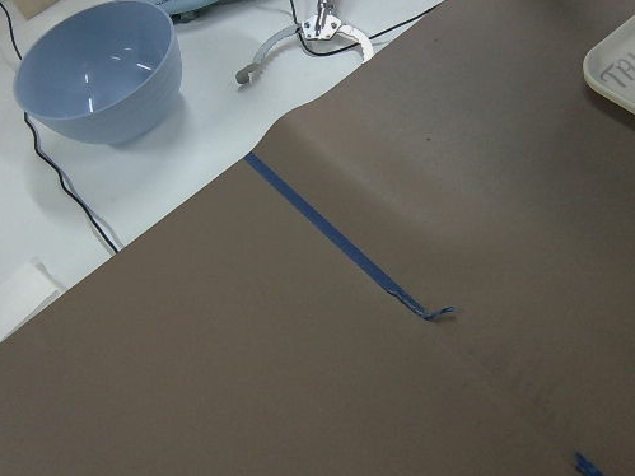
nearer item, the surface at [149, 12] vs the surface at [127, 329] ... The surface at [127, 329].
the surface at [61, 377] ↔ the surface at [410, 96] distance ... 37.6 cm.
nearer the camera, the surface at [554, 353] or the surface at [410, 96] ... The surface at [554, 353].
lens-to-surface at [400, 54] distance ... 56.8 cm.
viewer distance to the surface at [61, 377] ... 47.0 cm.
measured distance the surface at [127, 329] to the surface at [554, 353] ... 32.0 cm.
Euclidean the surface at [149, 12]–the surface at [64, 330] ... 40.7 cm.
